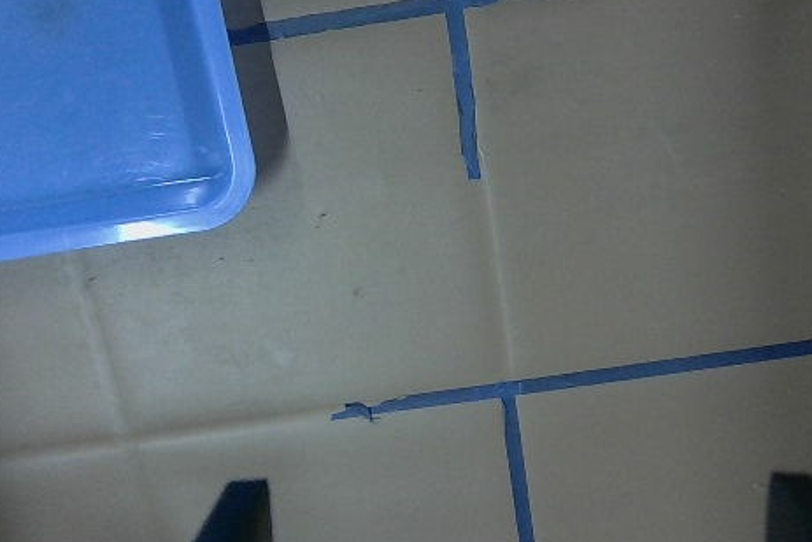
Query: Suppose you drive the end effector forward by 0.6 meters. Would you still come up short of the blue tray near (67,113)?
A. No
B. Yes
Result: A. No
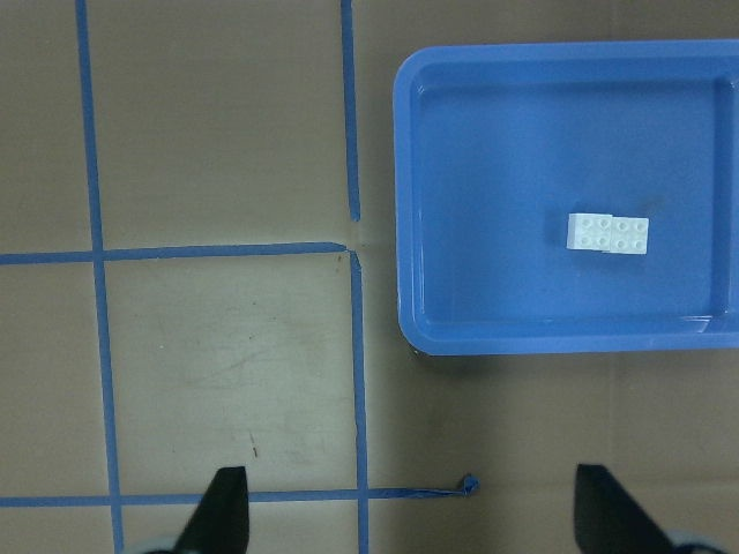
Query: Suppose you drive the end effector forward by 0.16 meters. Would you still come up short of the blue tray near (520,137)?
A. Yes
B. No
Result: A. Yes
